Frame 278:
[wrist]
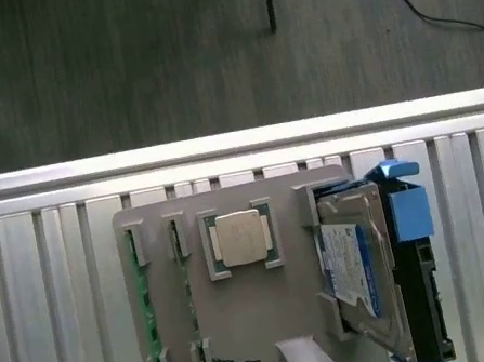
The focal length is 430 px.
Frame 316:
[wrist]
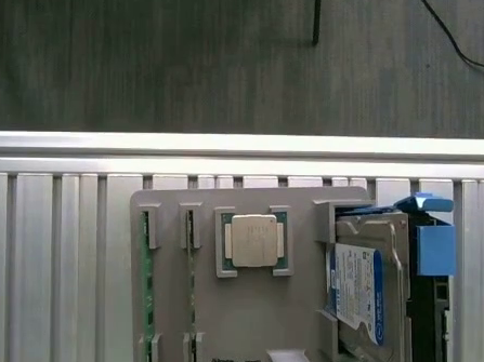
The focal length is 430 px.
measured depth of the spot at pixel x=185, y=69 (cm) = 124.5
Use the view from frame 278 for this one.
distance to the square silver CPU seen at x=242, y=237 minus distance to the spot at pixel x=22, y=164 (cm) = -81.2
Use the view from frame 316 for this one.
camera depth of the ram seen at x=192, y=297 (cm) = 35.5
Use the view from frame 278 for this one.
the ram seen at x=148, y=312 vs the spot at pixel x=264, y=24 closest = ram seen at x=148, y=312
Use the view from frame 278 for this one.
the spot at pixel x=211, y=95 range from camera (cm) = 125.2
